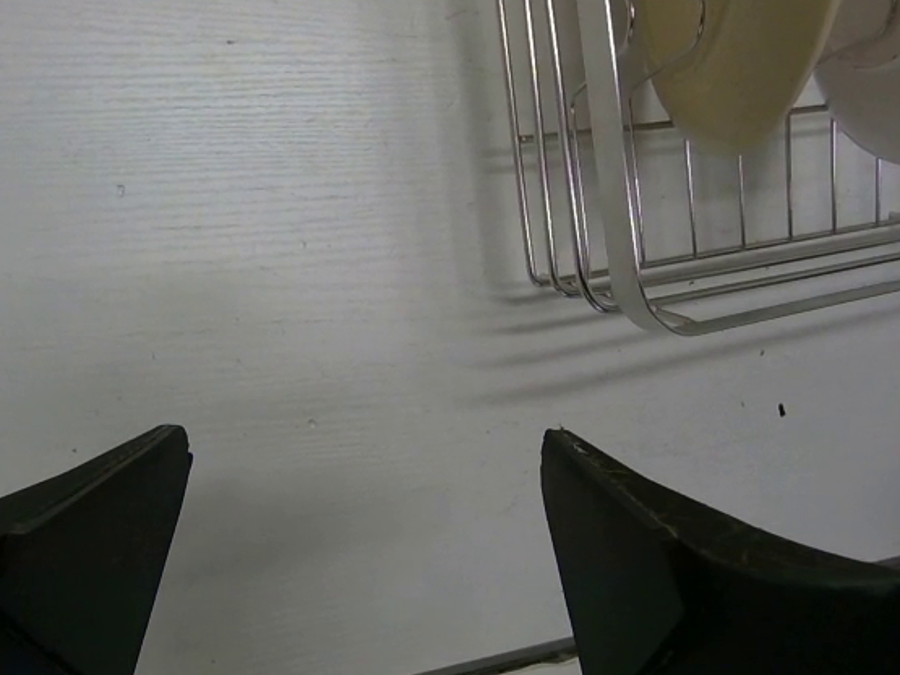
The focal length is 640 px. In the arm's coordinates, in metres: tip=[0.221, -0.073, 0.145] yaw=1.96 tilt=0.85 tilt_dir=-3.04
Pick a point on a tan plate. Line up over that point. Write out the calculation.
Tan plate: at (728, 90)
Spot straight below the gripper: (275, 386)
Gap right in the picture: about 0.140 m
Gap up in the picture: about 0.108 m
Picture right, in the arm's axes = (cos(yaw), sin(yaw)) = (cos(1.96), sin(1.96)) = (-0.379, 0.925)
Picture up, in the arm's axes = (-sin(yaw), cos(yaw)) = (-0.925, -0.379)
Move = gap right * picture right + gap up * picture up = 0.140 * (-0.379, 0.925) + 0.108 * (-0.925, -0.379) = (-0.153, 0.089) m
New position = tip + move = (0.221, -0.073) + (-0.153, 0.089) = (0.068, 0.016) m
Distance to move = sqrt((-0.153)^2 + 0.089^2) = 0.177 m
Already lined up (within 0.02 m)? 0.177 >= 0.02, so no
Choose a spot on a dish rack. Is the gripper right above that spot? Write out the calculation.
Dish rack: at (690, 242)
Spot straight below the gripper: (275, 386)
Gap right in the picture: about 0.215 m
Gap up in the picture: about 0.071 m
Picture right, in the arm's axes = (cos(yaw), sin(yaw)) = (cos(1.96), sin(1.96)) = (-0.379, 0.925)
Picture up, in the arm's axes = (-sin(yaw), cos(yaw)) = (-0.925, -0.379)
Move = gap right * picture right + gap up * picture up = 0.215 * (-0.379, 0.925) + 0.071 * (-0.925, -0.379) = (-0.147, 0.172) m
New position = tip + move = (0.221, -0.073) + (-0.147, 0.172) = (0.074, 0.099) m
Distance to move = sqrt((-0.147)^2 + 0.172^2) = 0.226 m
Lined up (within 0.02 m)? 0.226 >= 0.02, so no
